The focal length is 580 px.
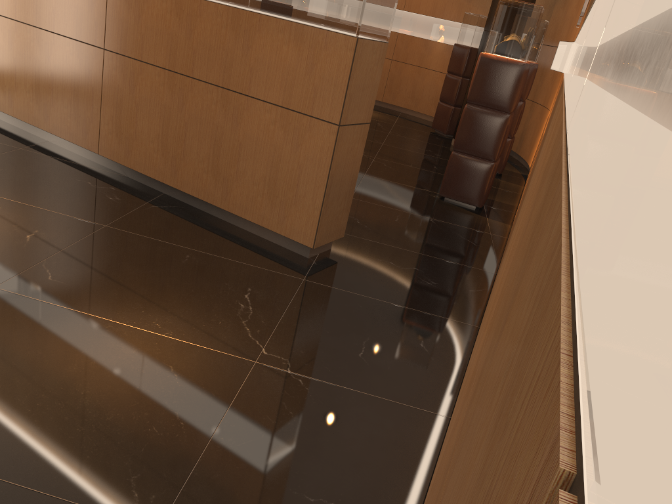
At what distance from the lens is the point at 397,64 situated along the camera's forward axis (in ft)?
37.7

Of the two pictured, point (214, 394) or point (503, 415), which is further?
point (214, 394)

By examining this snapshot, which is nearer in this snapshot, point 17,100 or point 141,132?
point 141,132

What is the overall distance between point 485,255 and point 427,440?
2.59 meters

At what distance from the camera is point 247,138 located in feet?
12.9

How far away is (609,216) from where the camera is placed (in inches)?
10.6

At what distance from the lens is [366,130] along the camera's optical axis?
3.87 meters

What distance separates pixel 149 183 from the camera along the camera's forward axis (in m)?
4.60

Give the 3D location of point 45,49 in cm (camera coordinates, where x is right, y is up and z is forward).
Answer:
(-239, 167, 479)

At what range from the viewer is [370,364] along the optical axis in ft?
9.53

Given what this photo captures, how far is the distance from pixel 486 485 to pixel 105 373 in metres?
2.35

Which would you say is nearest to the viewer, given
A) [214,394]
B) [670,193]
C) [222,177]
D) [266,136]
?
[670,193]

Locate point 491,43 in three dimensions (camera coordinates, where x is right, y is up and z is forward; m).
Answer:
(1.48, 1.99, 5.55)

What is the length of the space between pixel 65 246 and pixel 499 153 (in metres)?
4.13

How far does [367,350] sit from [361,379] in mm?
273

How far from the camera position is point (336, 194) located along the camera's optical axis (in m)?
3.84

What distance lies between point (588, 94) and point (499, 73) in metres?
5.19

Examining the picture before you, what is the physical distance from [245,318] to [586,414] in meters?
2.94

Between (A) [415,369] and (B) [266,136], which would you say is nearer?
(A) [415,369]

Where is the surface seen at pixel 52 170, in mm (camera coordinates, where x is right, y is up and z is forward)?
(-2184, 630, 4488)

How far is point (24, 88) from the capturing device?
5051mm

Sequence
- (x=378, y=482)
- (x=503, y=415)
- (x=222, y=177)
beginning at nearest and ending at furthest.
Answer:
(x=503, y=415) → (x=378, y=482) → (x=222, y=177)

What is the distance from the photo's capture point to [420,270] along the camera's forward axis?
418 cm
